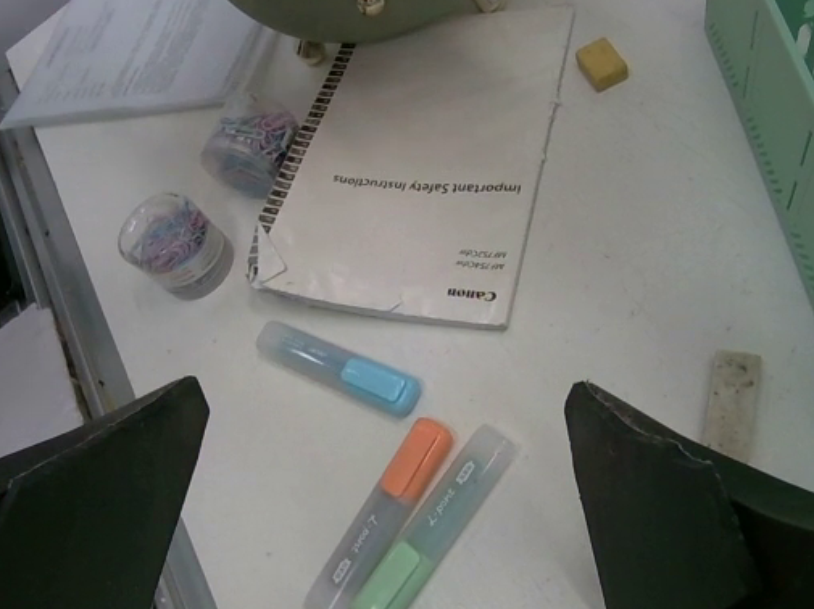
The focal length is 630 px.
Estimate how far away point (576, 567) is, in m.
0.30
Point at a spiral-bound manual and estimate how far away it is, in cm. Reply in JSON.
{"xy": [398, 211], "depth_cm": 42.0}
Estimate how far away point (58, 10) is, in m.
0.77
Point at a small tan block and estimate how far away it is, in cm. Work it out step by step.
Location: (602, 66)
Endpoints: (584, 73), (620, 55)
Apparent size = sqrt((620 - 584)^2 + (73 - 55)^2) = 40 px
Actual size: about 2.5 cm
Depth = focal length * actual size / apparent size = 630 * 2.5 / 40 = 39.4 cm
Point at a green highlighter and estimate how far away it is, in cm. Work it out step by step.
Location: (445, 514)
Endpoints: (414, 517), (452, 544)
Apparent size = sqrt((452 - 414)^2 + (544 - 517)^2) = 47 px
Actual size: about 2.4 cm
Depth = focal length * actual size / apparent size = 630 * 2.4 / 47 = 32.2 cm
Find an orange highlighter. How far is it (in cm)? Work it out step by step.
Location: (408, 474)
Endpoints: (359, 511), (397, 534)
Apparent size = sqrt((397 - 359)^2 + (534 - 511)^2) = 44 px
Actual size: about 2.4 cm
Depth = focal length * actual size / apparent size = 630 * 2.4 / 44 = 34.4 cm
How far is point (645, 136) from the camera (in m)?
0.39
